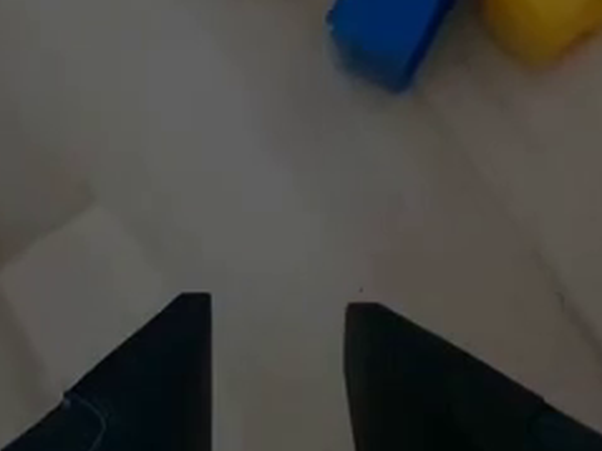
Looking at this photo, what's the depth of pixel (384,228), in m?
0.227 meters.

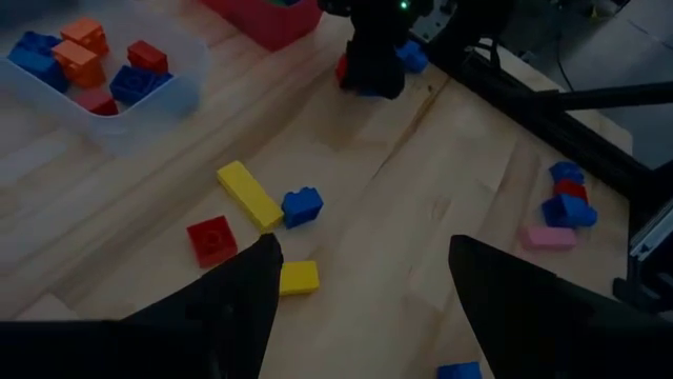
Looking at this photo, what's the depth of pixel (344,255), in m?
0.329 meters.

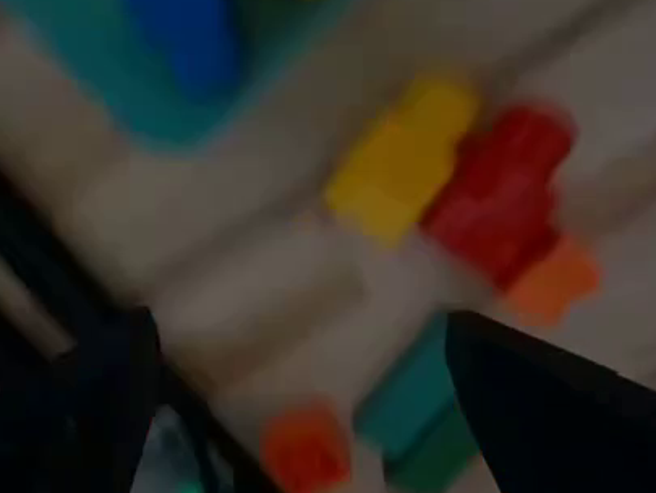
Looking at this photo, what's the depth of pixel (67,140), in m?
0.215 meters.

